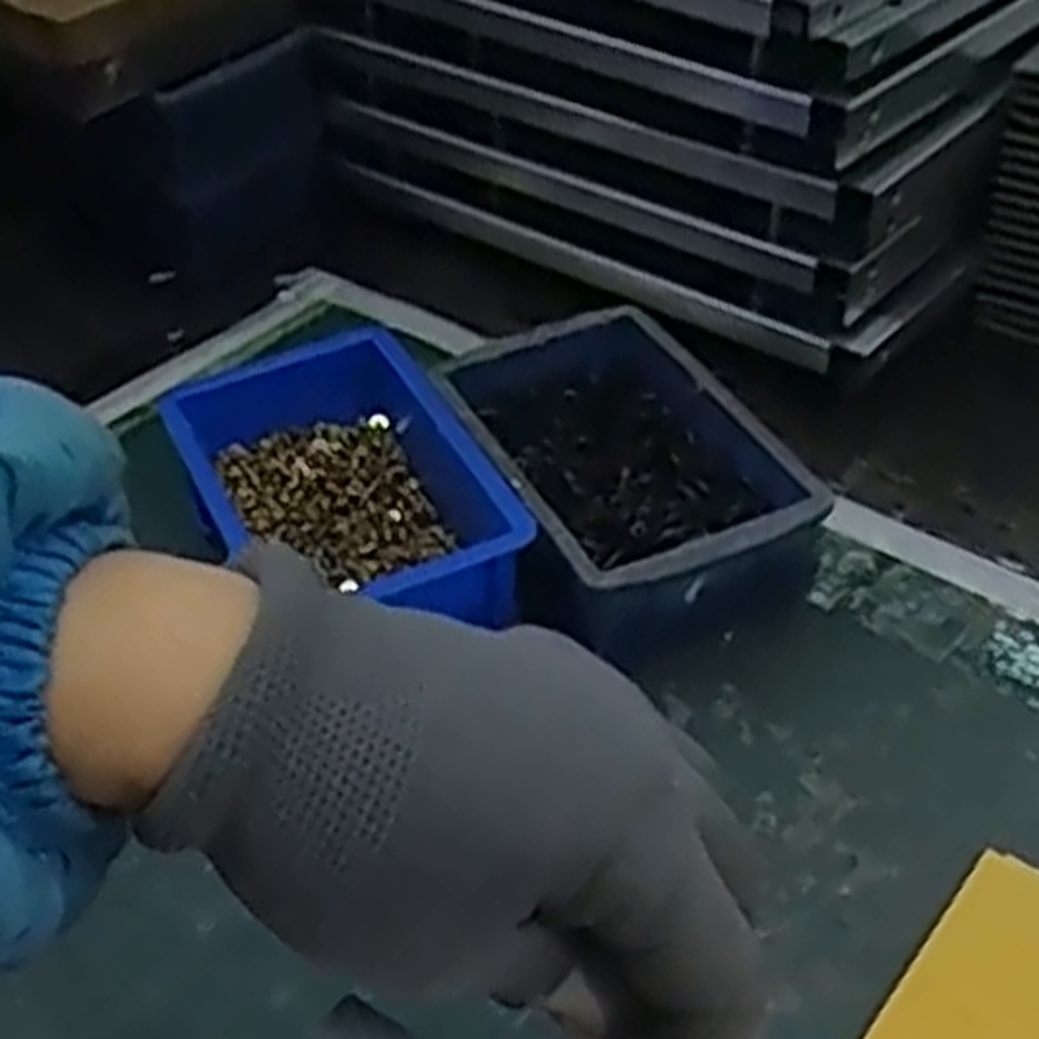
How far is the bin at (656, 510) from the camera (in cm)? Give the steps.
Endpoints: (572, 317), (707, 625)
Actual size ~ 12.5 cm
Size in the image = sqrt((707 - 572)**2 + (625 - 317)**2) = 336 px
Focal length ~ 1390 px
Depth = focal length * actual size / size in the image = 1390 * 12.5 / 336 = 51.7 cm
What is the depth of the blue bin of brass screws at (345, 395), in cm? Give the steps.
Endpoints: (194, 495), (518, 497)
Actual size ~ 12.2 cm
Size in the image = sqrt((518 - 194)**2 + (497 - 495)**2) = 324 px
Depth = focal length * actual size / size in the image = 1390 * 12.2 / 324 = 52.3 cm
